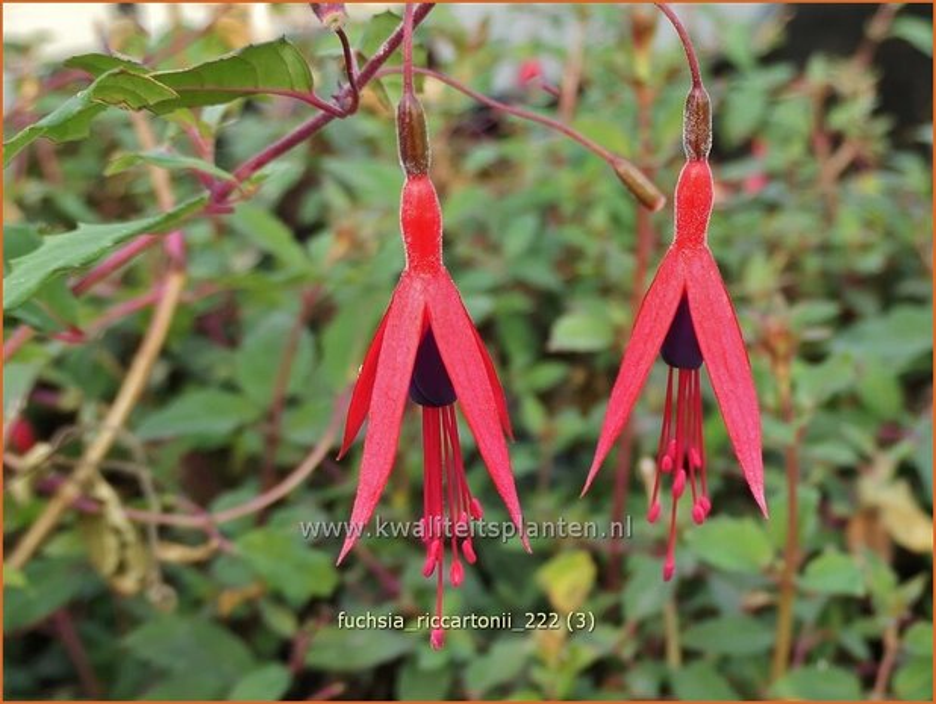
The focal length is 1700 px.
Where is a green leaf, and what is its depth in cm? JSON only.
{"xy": [167, 90], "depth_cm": 14.1}
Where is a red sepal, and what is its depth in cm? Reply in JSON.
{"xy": [386, 400], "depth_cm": 13.7}
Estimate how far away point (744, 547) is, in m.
0.203
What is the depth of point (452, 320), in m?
0.141
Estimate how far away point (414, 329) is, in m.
0.140
